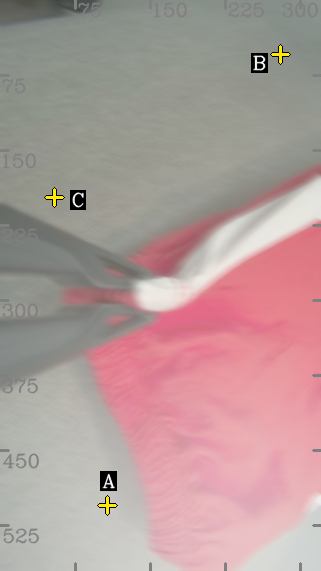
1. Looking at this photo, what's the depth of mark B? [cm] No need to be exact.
26 centimeters
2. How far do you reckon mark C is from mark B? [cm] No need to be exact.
25 centimeters
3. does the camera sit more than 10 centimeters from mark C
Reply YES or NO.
YES
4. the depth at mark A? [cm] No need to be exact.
16 centimeters
